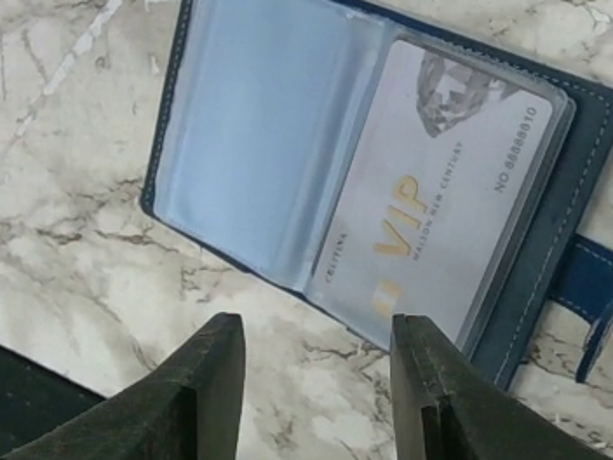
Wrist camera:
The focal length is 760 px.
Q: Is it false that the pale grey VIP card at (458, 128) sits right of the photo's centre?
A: No.
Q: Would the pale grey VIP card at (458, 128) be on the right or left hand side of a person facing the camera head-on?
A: Left.
